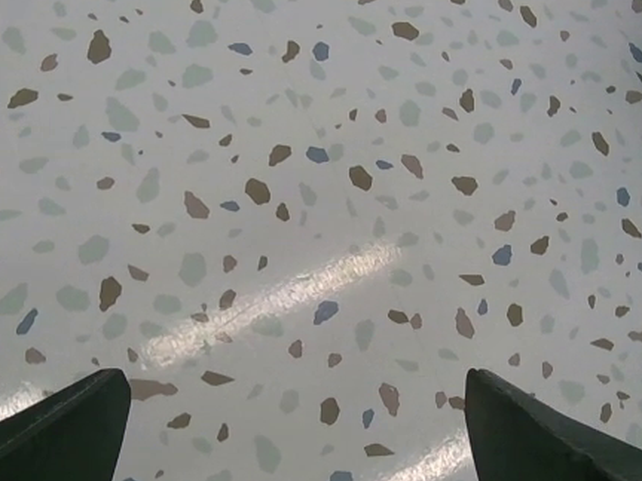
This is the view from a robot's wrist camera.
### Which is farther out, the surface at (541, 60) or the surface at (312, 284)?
the surface at (541, 60)

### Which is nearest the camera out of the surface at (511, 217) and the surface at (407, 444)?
the surface at (407, 444)

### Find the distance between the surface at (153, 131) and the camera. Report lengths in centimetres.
approx. 37.3 cm

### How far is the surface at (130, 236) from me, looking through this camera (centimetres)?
approx. 34.7 cm

